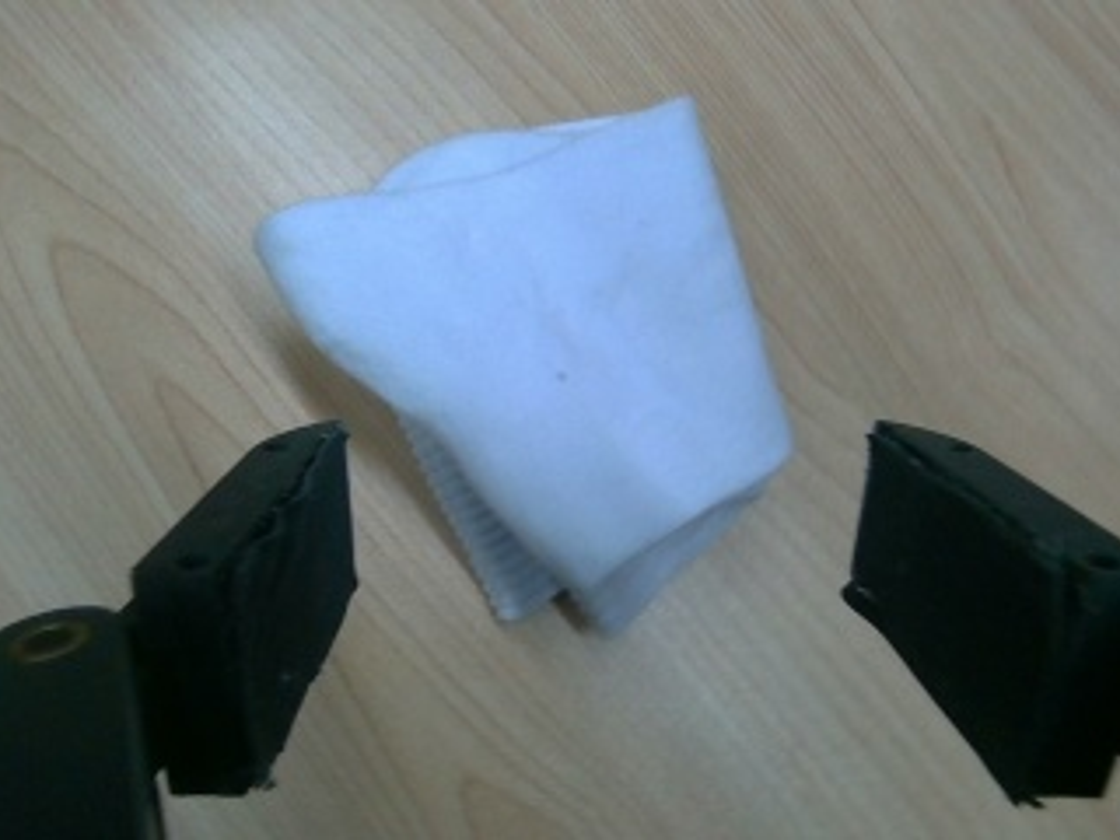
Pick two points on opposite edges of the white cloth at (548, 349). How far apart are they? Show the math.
Real span ≈ 10.7 cm
Endpoints: (459, 139), (652, 594)
Span in pixels = √((652 − 459)² + (594 − 139)²) = 494 px
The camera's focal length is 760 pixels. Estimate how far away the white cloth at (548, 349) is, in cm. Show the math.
Distance = focal length × real span / span in pixels = 760 × 10.7 / 494 = 16.5 cm
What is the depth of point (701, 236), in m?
0.165
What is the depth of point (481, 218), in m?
0.154
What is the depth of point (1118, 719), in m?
0.069
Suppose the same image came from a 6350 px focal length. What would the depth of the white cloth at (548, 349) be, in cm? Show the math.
Distance = focal length × real span / span in pixels = 6350 × 10.7 / 494 = 137.5 cm
